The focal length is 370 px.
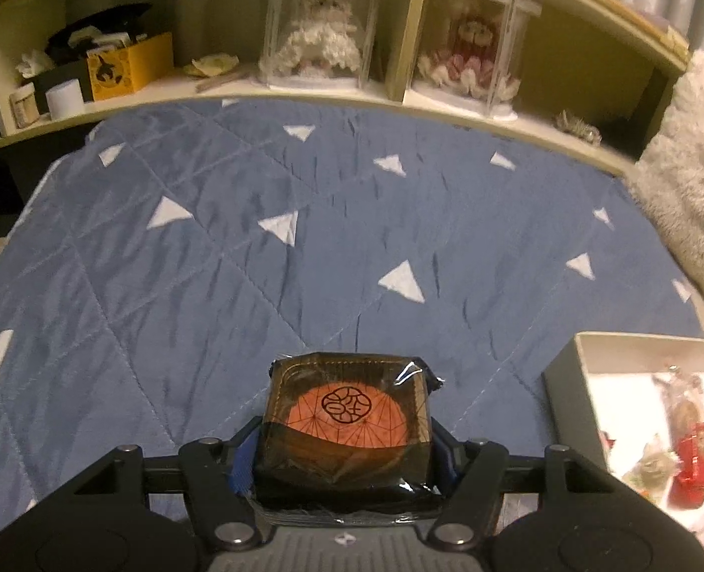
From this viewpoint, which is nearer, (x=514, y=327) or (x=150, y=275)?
(x=150, y=275)

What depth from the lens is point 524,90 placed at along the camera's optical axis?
0.66 metres

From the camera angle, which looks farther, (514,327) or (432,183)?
(432,183)

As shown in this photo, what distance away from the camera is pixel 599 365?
25.2cm

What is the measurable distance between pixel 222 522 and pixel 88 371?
0.19 metres

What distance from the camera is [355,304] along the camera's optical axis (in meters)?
0.26

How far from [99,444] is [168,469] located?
0.13m

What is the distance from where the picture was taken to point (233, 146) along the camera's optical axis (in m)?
0.36

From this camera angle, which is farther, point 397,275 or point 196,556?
point 397,275

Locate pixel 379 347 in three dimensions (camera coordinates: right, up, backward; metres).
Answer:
(0.018, -0.040, -0.244)

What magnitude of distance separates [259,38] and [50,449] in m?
0.76

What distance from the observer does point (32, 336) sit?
0.19 meters

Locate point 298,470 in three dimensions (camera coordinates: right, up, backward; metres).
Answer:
(-0.017, -0.057, -0.105)

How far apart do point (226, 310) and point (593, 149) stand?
0.67 meters

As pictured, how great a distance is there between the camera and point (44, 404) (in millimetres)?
164

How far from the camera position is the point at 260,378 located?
0.706 ft

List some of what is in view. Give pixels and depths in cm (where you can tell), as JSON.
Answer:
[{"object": "blue quilted cover", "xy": [196, 283], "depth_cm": 24.8}, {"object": "fluffy blanket", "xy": [694, 183]}, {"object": "dark square snack box", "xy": [348, 418], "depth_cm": 12.3}, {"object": "blue quilted bed", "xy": [246, 273], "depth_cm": 26.2}]

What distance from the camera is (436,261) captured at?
0.30m
